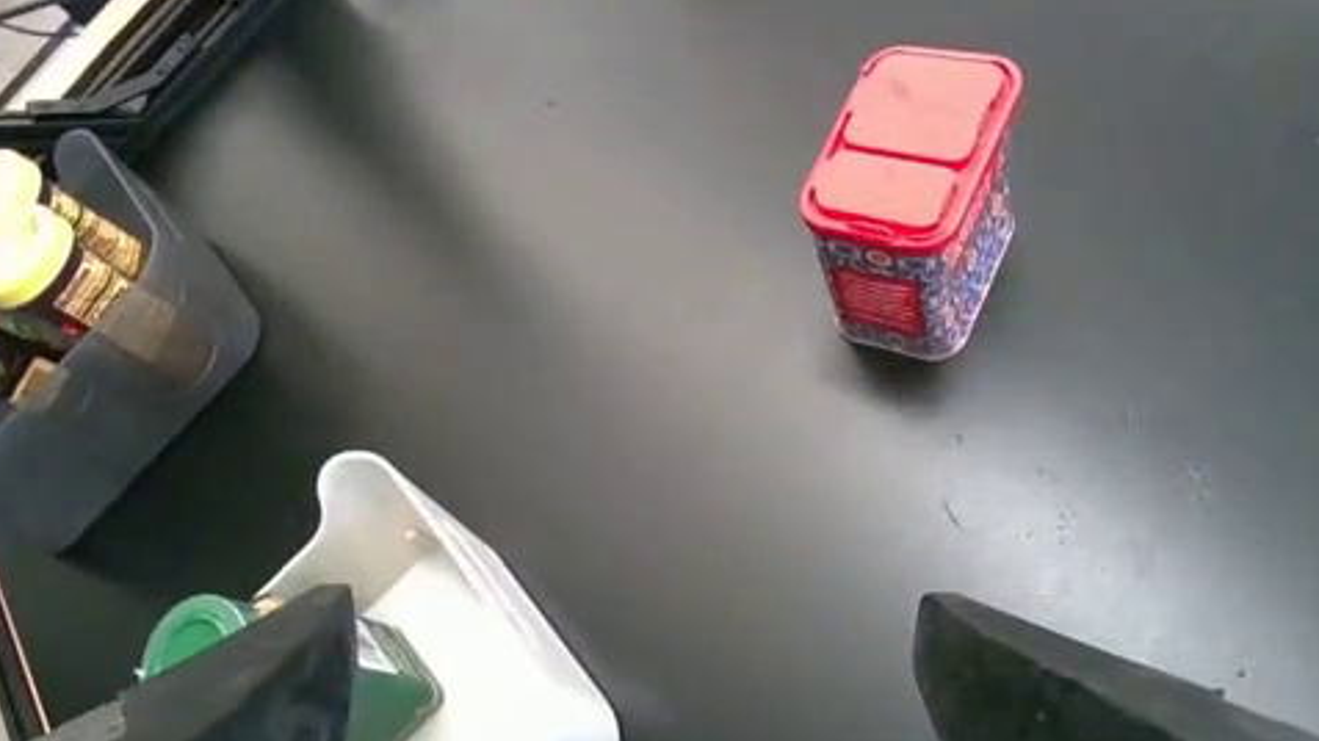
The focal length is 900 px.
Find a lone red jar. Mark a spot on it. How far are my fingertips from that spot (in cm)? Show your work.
Where the fingertips would meet: at (647, 625), depth ≈ 10.9 cm
Lone red jar: at (913, 194), depth ≈ 26.2 cm
Forward = object depth - fingertip depth = 26.2 - 10.9 = 15.3 cm
Right of the fingertips ≈ 9.3 cm
Down from the fingertips ≈ -9.9 cm
Total distance = sqrt(forward^2 + right^2 + down^2) = sqrt(15.3^2 + 9.3^2 + (-9.9)^2) = 20.5 cm
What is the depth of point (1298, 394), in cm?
27.9
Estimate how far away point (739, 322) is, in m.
0.369
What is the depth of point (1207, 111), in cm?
31.9
